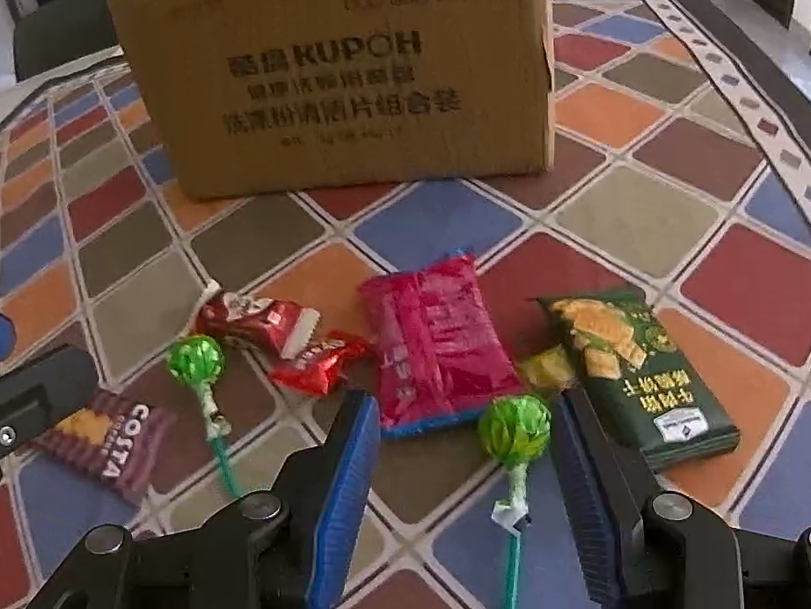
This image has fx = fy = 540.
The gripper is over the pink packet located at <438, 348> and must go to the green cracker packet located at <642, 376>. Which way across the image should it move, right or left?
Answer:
right
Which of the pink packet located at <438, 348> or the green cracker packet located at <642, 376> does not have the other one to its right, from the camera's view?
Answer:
the green cracker packet
